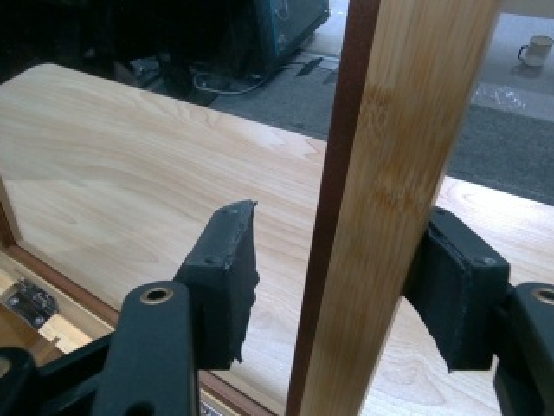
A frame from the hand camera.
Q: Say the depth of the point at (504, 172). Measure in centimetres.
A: Around 117.6 cm.
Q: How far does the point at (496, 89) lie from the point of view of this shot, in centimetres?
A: Its depth is about 145.2 cm.
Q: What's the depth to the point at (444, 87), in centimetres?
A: 6.1 cm, roughly.
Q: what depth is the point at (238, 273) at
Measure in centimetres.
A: 7.8 cm from the camera.
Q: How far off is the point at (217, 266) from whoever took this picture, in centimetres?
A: Around 7.1 cm.
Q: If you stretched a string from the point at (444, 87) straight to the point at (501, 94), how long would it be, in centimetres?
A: Estimated: 166.8 cm.
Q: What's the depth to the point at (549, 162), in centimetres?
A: Somewhere near 118.0 cm.
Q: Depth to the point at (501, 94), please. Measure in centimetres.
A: The camera is 142.7 cm from the point at (501, 94).
